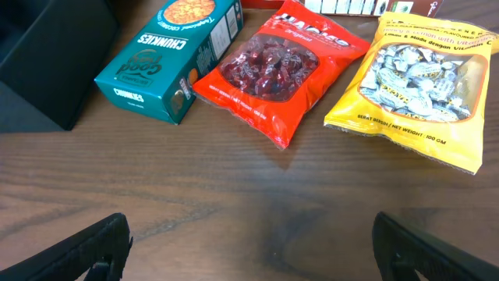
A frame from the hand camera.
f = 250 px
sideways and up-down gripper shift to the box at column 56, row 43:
Left: 18.6 centimetres, up: 5.5 centimetres.
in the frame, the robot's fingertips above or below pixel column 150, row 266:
Above.
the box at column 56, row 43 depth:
24.3 centimetres.
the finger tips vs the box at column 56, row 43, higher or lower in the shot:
Lower.
